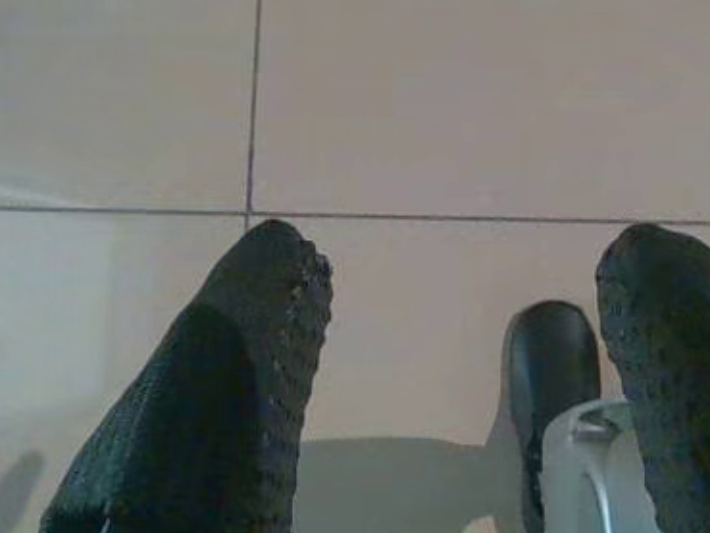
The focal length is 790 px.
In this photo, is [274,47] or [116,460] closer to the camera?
[116,460]

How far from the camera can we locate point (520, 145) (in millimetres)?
639

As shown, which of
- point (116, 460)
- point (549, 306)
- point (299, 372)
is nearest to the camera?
point (116, 460)

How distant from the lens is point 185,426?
69 millimetres

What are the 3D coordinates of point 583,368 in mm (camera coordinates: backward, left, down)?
(-603, -178, 79)

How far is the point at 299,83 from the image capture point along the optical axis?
0.68 meters

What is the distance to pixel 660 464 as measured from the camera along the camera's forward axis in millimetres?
80

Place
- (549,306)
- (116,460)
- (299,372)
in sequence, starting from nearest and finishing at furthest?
(116,460) → (299,372) → (549,306)

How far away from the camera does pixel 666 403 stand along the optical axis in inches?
3.09

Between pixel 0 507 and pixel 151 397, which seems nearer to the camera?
pixel 151 397

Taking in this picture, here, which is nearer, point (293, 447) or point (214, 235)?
point (293, 447)

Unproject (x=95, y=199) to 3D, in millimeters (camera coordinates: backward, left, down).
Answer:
(-723, 237, -62)

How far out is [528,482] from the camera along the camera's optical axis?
611 millimetres

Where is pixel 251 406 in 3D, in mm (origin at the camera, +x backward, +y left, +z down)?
(-73, 9, 13)

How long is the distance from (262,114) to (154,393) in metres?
0.64

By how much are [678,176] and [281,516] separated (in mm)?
606

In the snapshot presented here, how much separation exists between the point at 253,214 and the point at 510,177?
0.23m

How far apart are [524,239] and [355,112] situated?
0.594ft

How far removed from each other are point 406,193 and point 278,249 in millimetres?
571

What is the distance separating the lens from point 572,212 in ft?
2.06

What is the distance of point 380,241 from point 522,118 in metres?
0.16

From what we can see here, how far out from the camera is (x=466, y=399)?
64.6 centimetres

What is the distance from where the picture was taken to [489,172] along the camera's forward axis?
2.116 feet
